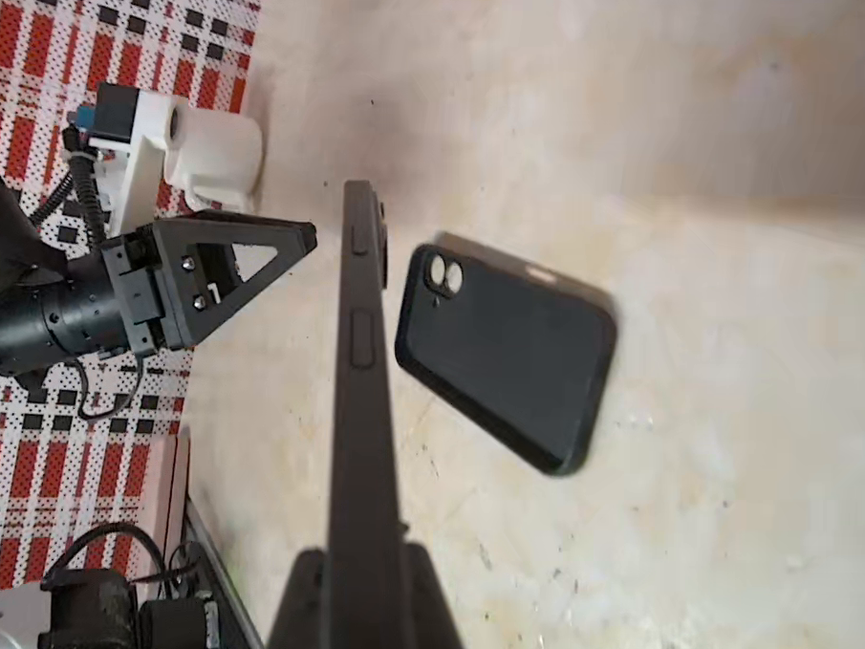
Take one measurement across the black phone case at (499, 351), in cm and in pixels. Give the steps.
Physical span ≈ 7.6 cm
Endpoints: (478, 424), (522, 274)
Apparent span = √((522 − 478)² + (424 − 274)²) = 156 px
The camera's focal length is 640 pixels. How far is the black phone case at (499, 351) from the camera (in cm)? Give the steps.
Depth = focal length × physical span / apparent span = 640 × 7.6 / 156 = 31.2 cm
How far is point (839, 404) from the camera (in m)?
0.20
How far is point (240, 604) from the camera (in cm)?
56.3
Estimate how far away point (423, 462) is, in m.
0.37
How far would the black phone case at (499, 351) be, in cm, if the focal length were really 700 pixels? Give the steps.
Depth = focal length × physical span / apparent span = 700 × 7.6 / 156 = 34.1 cm
